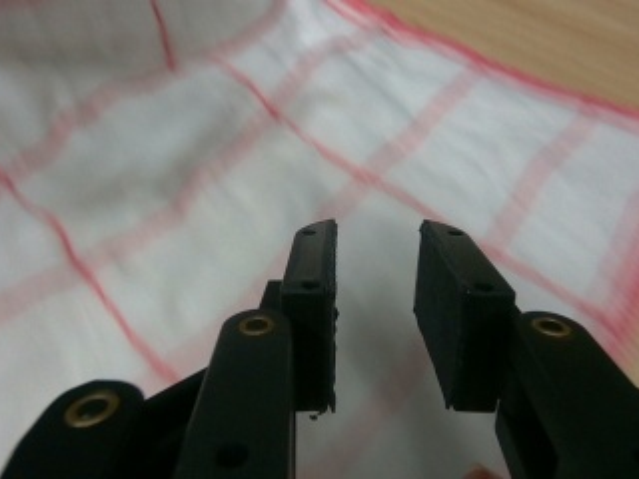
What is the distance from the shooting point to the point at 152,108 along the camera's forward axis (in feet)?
0.59

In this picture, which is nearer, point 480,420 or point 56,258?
point 480,420

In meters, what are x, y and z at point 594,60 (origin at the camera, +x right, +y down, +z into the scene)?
(0.120, -0.078, 0.185)

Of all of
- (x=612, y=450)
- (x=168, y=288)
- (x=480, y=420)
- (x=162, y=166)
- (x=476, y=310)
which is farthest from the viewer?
(x=162, y=166)

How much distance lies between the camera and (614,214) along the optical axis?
5.72 inches

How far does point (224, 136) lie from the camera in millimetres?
170

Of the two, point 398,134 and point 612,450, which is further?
point 398,134

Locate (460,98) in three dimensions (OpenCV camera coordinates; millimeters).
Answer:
(58, -58, 175)

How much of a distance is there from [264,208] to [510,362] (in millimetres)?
101

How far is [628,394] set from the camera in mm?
53

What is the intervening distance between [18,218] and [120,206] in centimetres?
3.5

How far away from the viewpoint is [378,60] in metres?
0.19

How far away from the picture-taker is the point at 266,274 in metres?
0.14

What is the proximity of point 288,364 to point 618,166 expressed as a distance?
0.510ft

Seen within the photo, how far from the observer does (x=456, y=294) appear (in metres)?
0.07

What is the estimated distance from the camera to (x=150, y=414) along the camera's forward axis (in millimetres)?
61

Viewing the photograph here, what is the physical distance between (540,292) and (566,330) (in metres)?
0.07

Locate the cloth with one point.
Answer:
(162, 180)
